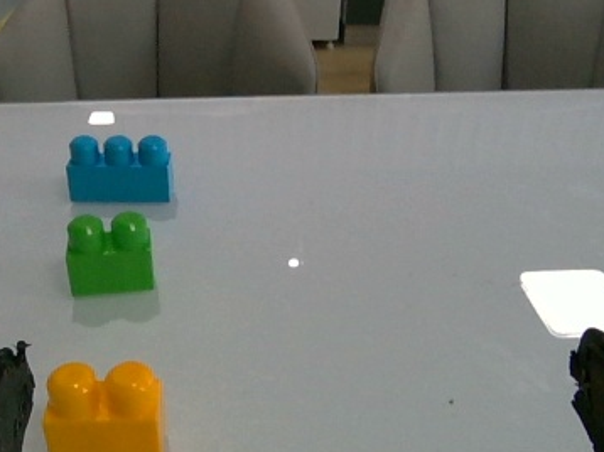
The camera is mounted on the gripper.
- I need to center on the green brick at x=108, y=253. Shift left or right? Tell me briefly.
- Relative to my fingers, the green brick at x=108, y=253 is on my left.
- How far is the fingertip position from the yellow block at x=105, y=415, in centimetres? Tell me briefly.
- The gap between the jaw tips and the yellow block at x=105, y=415 is about 29.2 centimeters.
- Moving forward 19 centimeters along where it's aimed, does the hand stay short of the green brick at x=108, y=253?
- Yes
